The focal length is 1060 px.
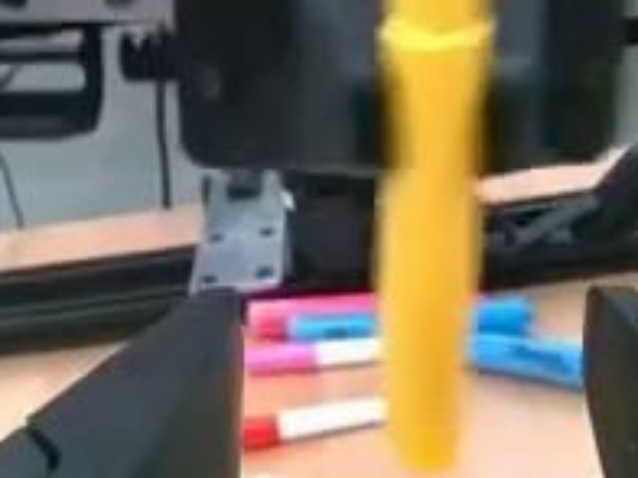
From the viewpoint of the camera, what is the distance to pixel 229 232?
0.626 meters

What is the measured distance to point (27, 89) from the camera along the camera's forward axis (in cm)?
21.2

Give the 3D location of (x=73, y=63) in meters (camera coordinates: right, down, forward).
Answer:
(-0.050, -0.036, 0.214)

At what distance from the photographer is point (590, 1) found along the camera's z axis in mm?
177

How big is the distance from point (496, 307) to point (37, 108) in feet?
1.129

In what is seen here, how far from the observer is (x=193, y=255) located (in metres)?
0.619

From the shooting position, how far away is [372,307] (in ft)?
1.796

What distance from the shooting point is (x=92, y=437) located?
7.4cm

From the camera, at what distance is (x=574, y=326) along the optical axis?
520 mm

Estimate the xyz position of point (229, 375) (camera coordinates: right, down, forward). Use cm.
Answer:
(-0.8, 1.2, 9.4)

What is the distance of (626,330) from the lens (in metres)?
0.095

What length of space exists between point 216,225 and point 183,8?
467mm

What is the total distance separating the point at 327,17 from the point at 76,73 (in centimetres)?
9.0

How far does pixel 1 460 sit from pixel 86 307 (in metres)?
0.521

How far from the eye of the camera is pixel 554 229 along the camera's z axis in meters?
0.562

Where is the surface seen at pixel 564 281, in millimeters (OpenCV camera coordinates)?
(129, 21, 561)
